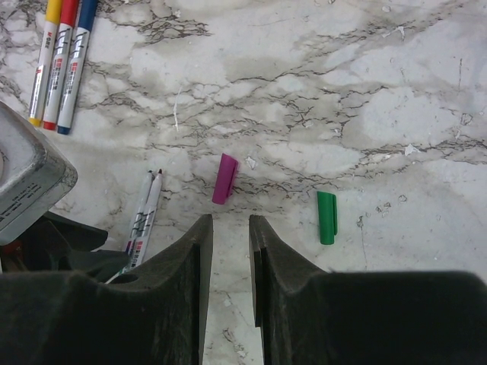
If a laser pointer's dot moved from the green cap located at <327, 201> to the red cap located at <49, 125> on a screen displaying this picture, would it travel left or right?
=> Left.
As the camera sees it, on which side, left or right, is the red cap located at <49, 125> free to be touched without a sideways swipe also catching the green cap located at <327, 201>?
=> Left.
